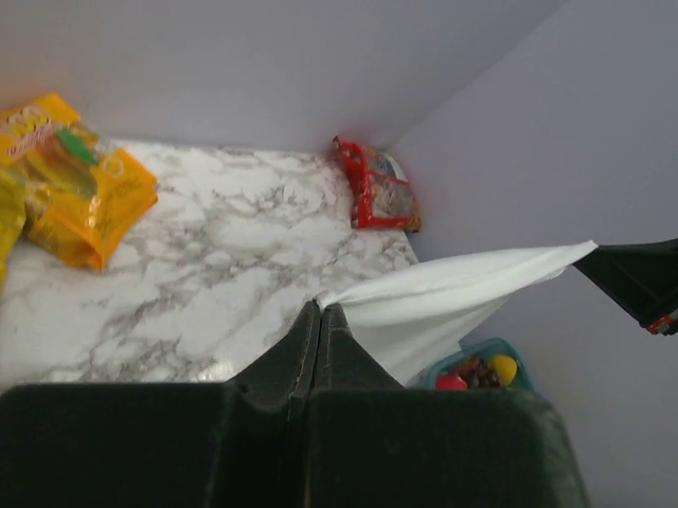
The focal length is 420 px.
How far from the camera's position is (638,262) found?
35.6cm

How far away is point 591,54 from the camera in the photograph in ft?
2.41

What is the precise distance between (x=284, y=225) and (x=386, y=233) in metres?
0.28

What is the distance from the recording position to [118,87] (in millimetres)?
493

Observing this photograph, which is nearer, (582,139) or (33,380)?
(33,380)

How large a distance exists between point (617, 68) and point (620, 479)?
777 millimetres

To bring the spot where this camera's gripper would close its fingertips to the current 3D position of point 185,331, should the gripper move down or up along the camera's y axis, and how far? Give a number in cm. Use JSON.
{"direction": "down", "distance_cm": 7.1}

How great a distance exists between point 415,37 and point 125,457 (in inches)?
29.04

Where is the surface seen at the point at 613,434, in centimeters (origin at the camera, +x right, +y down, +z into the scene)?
(53.2, 34.3, 80.3)

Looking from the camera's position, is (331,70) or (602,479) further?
(602,479)

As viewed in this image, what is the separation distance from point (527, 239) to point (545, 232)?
38 millimetres

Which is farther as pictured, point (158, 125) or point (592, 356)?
point (592, 356)

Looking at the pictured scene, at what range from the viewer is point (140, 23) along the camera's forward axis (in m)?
0.43

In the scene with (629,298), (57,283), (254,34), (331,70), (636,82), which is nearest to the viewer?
(629,298)

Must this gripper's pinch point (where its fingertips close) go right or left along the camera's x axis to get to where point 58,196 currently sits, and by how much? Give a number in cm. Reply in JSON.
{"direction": "left", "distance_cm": 27.8}

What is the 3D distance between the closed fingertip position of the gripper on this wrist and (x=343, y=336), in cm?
4.1

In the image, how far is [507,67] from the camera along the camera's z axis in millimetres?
824

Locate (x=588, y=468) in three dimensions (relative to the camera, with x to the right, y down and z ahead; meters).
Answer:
(0.506, 0.430, 0.842)

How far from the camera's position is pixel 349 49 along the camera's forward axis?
61.3 centimetres

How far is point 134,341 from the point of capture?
1.532ft

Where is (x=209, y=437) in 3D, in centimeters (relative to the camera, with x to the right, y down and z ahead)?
(-1.1, 1.5, 3.4)

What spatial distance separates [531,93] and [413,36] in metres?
0.30

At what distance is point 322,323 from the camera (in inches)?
4.74

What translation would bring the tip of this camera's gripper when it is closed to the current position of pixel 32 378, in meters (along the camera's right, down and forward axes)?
(-0.289, 0.095, 0.242)

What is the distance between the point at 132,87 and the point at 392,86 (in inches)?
17.72

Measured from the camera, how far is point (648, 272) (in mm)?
351

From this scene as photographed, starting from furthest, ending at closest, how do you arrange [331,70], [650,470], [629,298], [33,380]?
1. [650,470]
2. [331,70]
3. [33,380]
4. [629,298]
